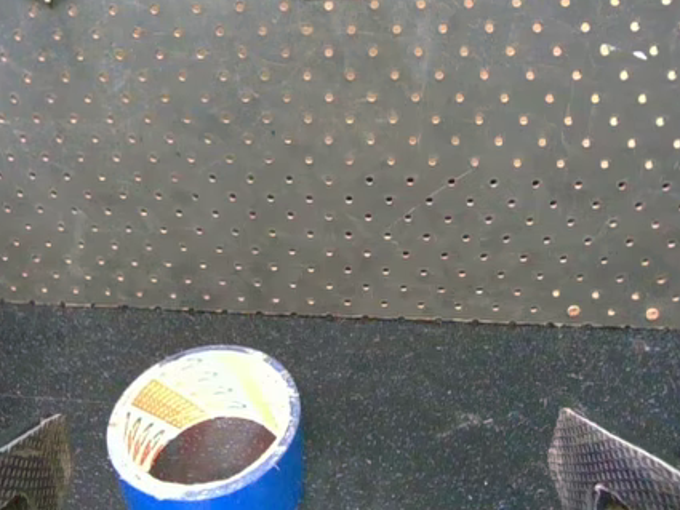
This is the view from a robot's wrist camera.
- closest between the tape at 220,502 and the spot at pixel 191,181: tape at 220,502
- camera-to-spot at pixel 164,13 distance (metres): 0.303
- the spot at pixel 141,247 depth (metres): 0.369
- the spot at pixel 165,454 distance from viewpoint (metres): 0.270
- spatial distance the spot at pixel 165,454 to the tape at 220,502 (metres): 0.084
